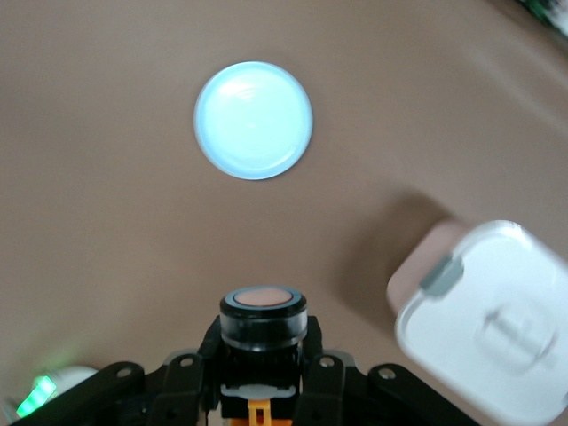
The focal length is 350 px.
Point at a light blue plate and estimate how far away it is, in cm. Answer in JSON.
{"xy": [253, 119], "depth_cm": 57.1}
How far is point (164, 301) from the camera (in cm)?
64.4
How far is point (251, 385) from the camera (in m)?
0.122
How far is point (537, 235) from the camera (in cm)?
63.9
